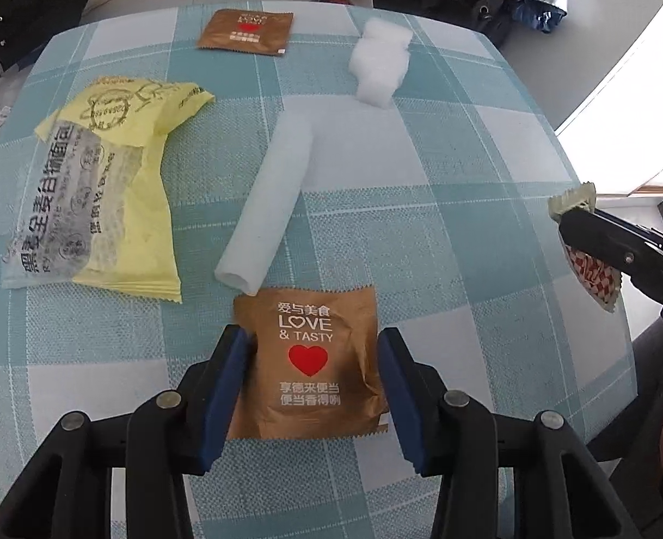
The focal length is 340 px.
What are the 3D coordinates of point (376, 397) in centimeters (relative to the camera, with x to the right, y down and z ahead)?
(1.7, 4.6, 11.5)

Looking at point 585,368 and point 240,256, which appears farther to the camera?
point 585,368

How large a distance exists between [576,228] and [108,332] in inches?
8.34

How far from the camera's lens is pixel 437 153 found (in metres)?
0.191

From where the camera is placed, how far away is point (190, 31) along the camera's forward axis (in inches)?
7.33

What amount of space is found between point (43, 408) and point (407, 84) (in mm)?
289

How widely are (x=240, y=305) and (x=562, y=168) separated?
10.27 inches

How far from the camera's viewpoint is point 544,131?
0.755ft

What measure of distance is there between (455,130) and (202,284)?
0.184 metres

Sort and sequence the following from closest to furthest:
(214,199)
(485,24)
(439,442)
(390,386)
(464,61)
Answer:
(439,442) → (390,386) → (214,199) → (464,61) → (485,24)

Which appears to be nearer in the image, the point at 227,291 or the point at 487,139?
the point at 227,291

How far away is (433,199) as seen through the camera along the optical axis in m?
0.178

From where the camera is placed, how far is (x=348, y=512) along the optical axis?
0.118 meters

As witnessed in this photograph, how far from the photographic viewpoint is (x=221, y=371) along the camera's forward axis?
0.086 meters

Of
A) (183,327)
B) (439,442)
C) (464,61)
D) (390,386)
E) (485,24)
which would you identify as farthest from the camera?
(485,24)

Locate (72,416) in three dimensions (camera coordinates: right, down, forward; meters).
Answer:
(-0.063, 0.038, 0.059)

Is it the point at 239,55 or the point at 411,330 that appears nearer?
the point at 411,330

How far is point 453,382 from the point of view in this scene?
0.147m

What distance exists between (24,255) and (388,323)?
0.555ft

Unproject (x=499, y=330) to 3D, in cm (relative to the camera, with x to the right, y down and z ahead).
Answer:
(9.0, 3.3, 16.1)

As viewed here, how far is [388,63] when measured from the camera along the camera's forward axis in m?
0.182

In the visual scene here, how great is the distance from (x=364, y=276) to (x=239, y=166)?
0.083 m

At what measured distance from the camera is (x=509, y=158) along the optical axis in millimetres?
206
